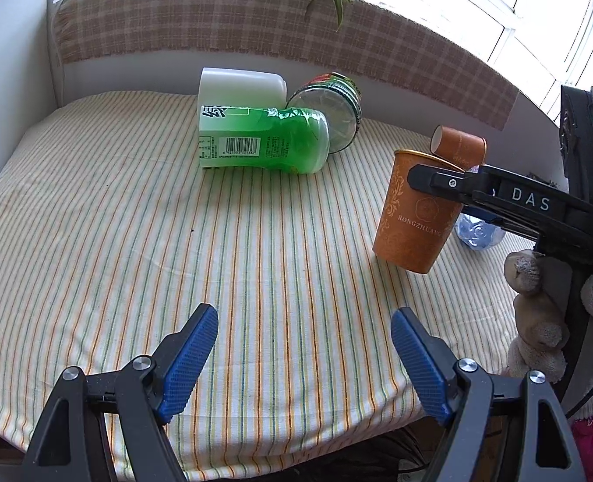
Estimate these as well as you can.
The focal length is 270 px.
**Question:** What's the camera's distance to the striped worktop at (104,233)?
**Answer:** 0.177 m

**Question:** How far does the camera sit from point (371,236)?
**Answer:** 0.243 m

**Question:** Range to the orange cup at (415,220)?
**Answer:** 0.175 m

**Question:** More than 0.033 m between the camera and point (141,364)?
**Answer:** yes

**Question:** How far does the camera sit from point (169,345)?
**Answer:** 0.081 m

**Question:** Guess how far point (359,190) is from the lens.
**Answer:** 0.279 m

